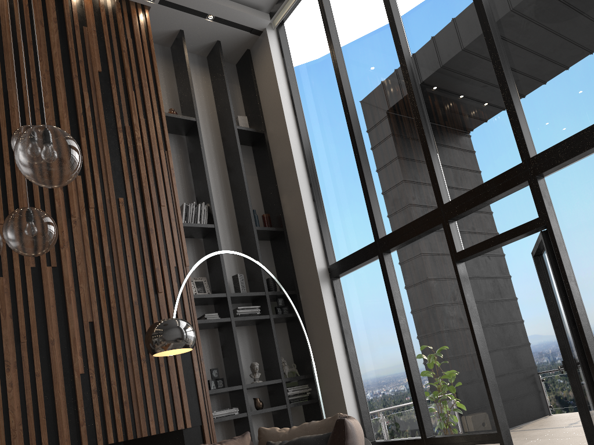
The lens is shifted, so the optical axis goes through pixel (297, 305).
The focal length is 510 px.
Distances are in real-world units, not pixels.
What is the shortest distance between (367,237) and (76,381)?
3247 millimetres

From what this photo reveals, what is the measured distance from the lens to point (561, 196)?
387cm

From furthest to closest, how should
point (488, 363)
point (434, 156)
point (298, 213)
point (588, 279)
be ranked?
1. point (298, 213)
2. point (434, 156)
3. point (488, 363)
4. point (588, 279)

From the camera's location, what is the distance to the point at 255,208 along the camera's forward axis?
659cm

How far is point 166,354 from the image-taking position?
132 inches

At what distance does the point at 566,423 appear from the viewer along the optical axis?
7.33 m

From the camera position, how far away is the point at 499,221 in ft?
14.1

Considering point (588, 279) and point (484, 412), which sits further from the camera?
point (484, 412)

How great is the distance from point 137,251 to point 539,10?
158 inches

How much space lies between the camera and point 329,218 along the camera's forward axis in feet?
20.0

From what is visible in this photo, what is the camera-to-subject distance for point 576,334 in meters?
3.81

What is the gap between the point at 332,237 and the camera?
6057mm

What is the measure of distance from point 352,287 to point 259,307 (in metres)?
1.10

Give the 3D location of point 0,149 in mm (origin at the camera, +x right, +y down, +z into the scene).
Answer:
(-2640, -1391, 4527)

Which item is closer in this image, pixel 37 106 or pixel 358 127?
pixel 37 106

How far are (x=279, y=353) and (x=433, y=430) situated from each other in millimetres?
1866

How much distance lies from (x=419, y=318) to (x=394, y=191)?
1339 millimetres

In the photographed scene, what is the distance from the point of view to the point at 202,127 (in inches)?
254

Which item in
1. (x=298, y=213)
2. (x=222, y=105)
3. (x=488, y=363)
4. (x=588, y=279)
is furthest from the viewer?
(x=222, y=105)

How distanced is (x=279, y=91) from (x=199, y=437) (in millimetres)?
4263

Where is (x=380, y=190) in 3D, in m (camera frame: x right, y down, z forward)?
(0.89, -1.21, 5.38)

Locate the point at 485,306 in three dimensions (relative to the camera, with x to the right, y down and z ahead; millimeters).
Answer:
(3194, 20, 8589)

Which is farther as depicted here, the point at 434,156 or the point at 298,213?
the point at 298,213
